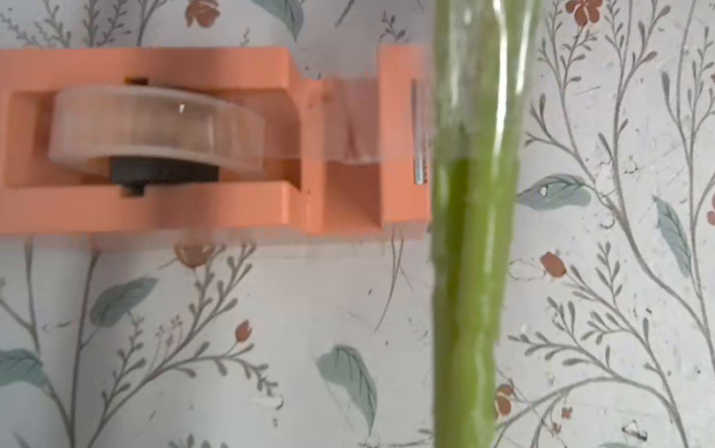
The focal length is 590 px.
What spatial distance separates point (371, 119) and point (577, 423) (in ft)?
0.382

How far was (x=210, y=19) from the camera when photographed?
21.4cm

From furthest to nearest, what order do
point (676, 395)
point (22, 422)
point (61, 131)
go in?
point (22, 422) → point (676, 395) → point (61, 131)

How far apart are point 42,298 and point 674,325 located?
0.680 ft

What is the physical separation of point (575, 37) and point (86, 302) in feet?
0.601

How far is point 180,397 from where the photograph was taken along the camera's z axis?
0.670ft

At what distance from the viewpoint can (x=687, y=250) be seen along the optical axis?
0.624ft

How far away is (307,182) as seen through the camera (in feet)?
0.508

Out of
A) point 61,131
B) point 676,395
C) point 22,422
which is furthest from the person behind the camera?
point 22,422

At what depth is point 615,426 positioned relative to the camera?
188 millimetres

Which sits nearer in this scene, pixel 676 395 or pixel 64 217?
pixel 64 217

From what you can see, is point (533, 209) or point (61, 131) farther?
point (533, 209)

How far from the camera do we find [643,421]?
187 millimetres

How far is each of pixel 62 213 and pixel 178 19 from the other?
87 mm

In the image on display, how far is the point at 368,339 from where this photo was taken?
19.9 cm

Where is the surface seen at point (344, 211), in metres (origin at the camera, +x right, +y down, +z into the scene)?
(-0.002, -0.003, 0.159)

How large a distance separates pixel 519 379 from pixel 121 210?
12.6 cm

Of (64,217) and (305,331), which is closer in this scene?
(64,217)

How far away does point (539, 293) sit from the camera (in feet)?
0.637

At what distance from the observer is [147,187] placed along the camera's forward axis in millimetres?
152

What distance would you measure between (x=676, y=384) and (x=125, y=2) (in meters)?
0.224

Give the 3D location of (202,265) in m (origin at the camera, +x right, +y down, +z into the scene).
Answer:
(-0.048, 0.012, 0.206)

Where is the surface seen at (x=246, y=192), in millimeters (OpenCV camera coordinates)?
(-25, -7, 149)
